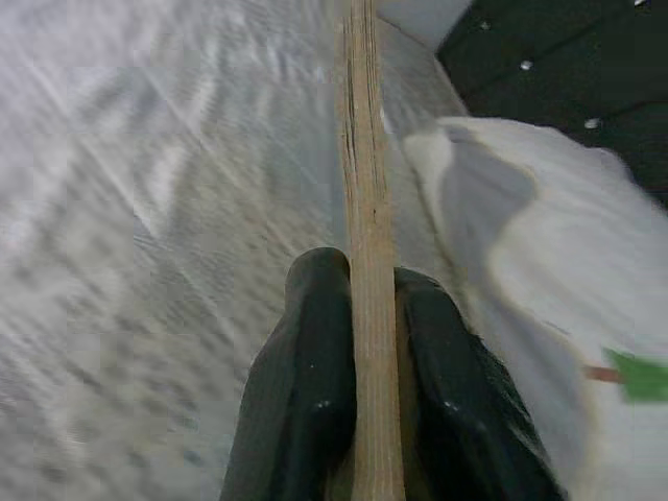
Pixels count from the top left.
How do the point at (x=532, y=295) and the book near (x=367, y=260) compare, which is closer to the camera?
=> the book near (x=367, y=260)
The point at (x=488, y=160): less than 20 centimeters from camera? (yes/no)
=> no
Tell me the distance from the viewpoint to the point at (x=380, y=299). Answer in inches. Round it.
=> 3 inches
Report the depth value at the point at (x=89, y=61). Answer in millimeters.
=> 365 millimeters
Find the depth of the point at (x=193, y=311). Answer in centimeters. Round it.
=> 26 centimeters
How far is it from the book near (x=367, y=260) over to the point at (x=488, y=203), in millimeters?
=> 425 millimeters
